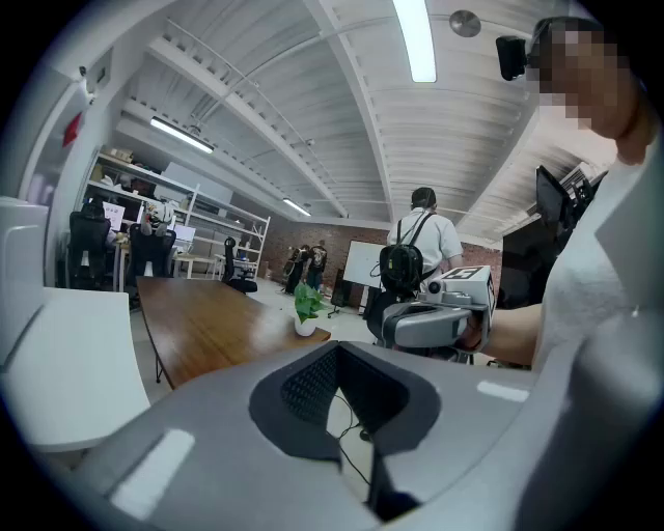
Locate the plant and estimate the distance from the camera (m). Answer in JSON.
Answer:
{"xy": [307, 306], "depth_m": 0.551}

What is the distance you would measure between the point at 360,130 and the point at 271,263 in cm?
477.0

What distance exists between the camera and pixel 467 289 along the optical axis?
0.17 meters

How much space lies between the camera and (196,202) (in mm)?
2794

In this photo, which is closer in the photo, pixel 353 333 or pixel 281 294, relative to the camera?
pixel 353 333

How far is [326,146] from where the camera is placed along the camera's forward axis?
218.5 cm

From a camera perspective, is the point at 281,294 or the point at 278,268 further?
the point at 278,268

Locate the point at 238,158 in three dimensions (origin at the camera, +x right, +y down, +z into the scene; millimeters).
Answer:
(-2156, -2386, 2748)

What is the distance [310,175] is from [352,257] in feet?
6.22

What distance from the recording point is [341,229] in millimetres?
4757

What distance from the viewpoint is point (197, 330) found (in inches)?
15.73

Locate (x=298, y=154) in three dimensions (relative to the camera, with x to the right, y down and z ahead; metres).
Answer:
(-0.683, -2.038, 2.470)

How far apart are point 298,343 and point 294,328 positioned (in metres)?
0.14

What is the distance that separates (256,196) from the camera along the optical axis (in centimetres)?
382.9

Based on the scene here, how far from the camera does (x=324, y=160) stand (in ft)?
8.41

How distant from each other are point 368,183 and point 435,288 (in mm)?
3350

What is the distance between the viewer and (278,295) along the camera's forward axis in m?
3.62

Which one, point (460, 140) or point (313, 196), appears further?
point (313, 196)
